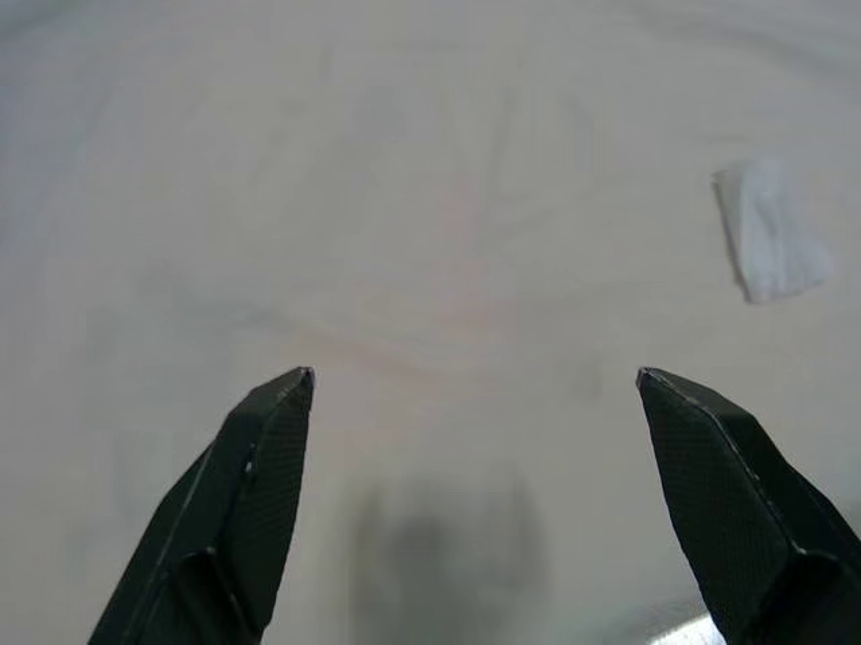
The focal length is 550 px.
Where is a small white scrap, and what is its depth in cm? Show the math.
Pixel: (768, 231)
Endpoints: (728, 248), (798, 213)
Apparent span = √((798 − 728)² + (248 − 213)²) = 78 px
True span ≈ 5.0 cm
Distance = focal length × true span / apparent span = 550 × 5.0 / 78 = 35.3 cm
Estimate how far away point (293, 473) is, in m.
0.09
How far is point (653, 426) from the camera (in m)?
0.11
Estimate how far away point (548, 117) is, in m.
0.42
